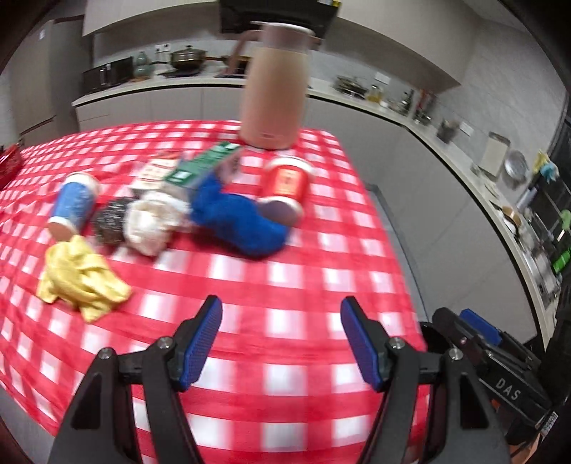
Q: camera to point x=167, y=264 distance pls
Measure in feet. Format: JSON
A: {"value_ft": 0.7}
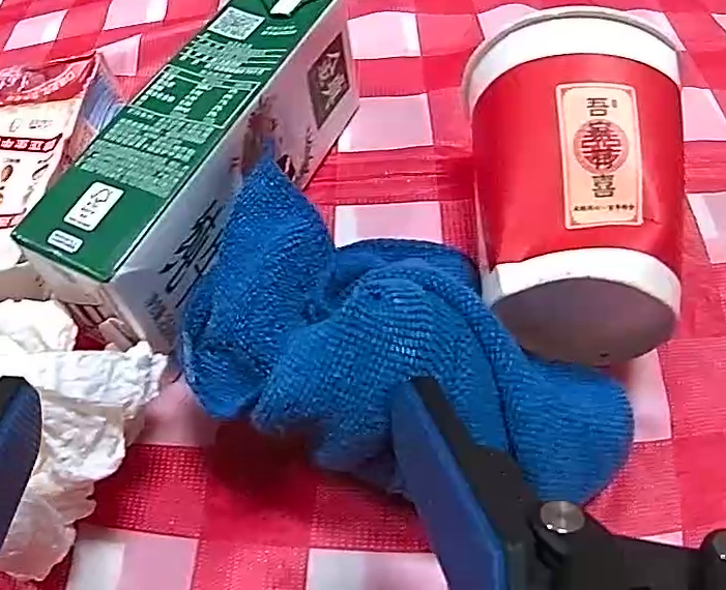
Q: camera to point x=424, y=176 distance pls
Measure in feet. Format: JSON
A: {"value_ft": 0.7}
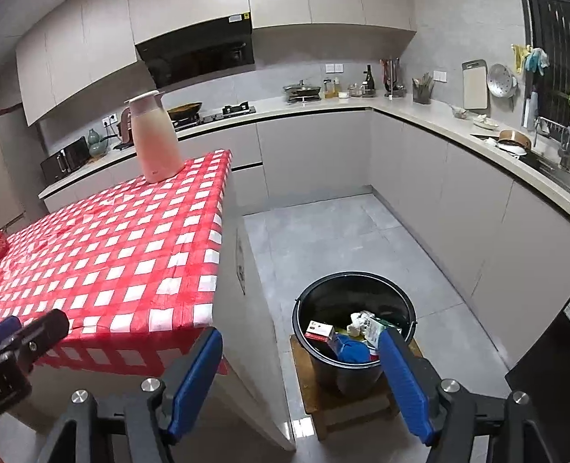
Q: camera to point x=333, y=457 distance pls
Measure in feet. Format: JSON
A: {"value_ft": 2.3}
